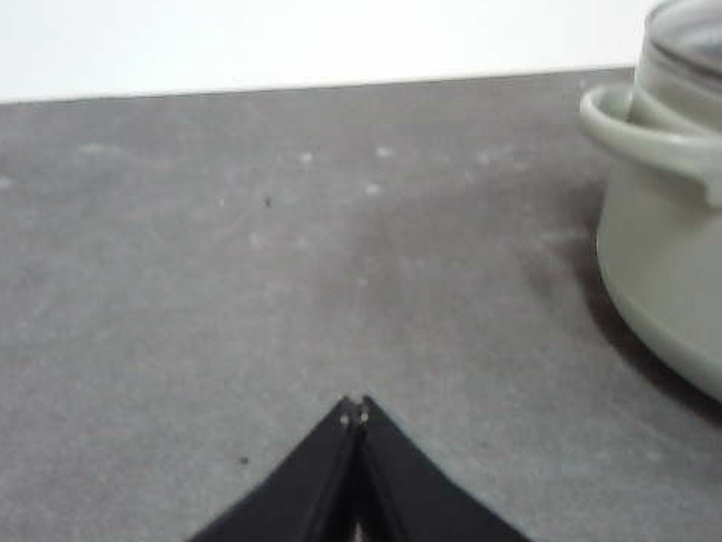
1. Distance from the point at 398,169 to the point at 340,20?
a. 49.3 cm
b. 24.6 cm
b
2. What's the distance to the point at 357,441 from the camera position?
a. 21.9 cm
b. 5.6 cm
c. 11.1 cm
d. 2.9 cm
c
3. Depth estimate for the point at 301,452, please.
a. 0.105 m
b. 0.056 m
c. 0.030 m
a
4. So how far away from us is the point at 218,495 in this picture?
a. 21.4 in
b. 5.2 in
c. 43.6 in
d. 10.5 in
d
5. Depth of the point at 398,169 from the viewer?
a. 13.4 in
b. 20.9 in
b
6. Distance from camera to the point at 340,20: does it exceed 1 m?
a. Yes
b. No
b
